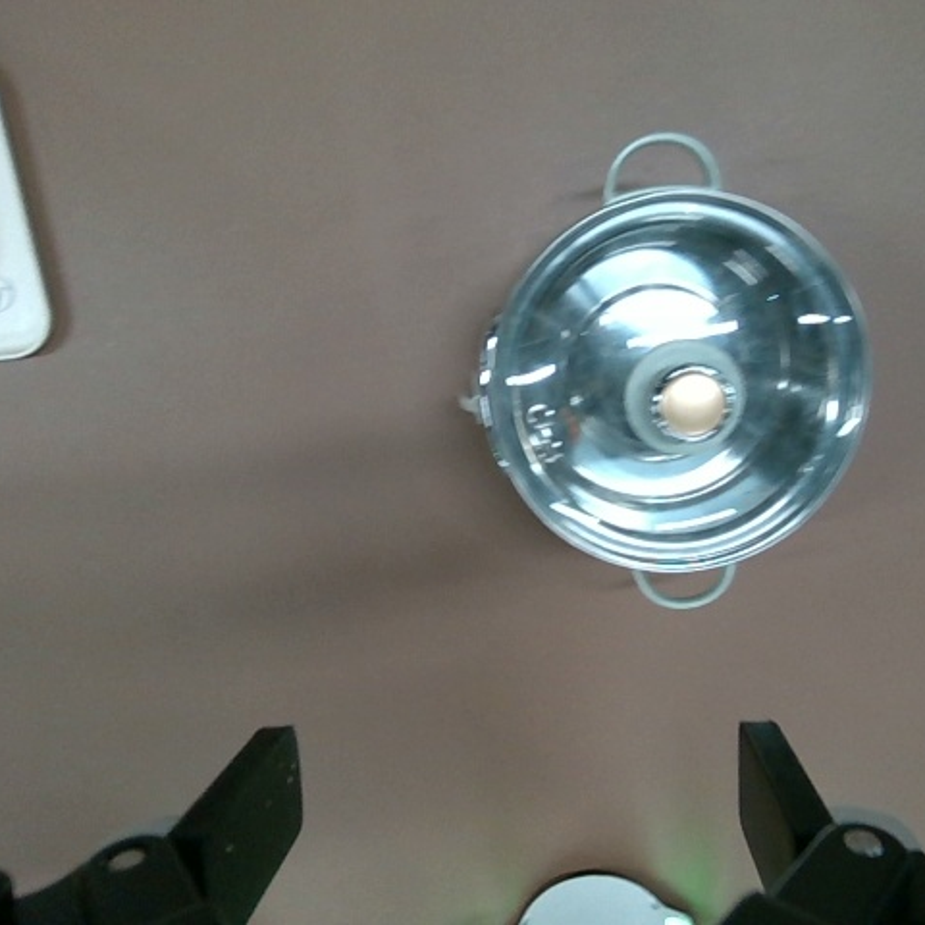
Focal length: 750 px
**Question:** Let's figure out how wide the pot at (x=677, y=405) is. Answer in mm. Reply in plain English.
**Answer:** That'd be about 251mm.

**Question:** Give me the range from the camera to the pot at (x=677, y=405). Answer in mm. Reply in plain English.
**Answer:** Its depth is about 424mm.

